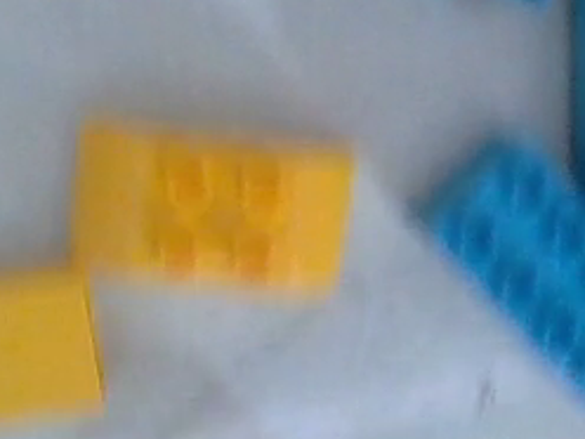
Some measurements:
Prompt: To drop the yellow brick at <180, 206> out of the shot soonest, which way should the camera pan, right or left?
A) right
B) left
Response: A)

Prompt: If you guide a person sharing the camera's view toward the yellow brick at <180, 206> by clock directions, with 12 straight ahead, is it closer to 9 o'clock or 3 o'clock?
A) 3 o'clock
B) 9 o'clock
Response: B)

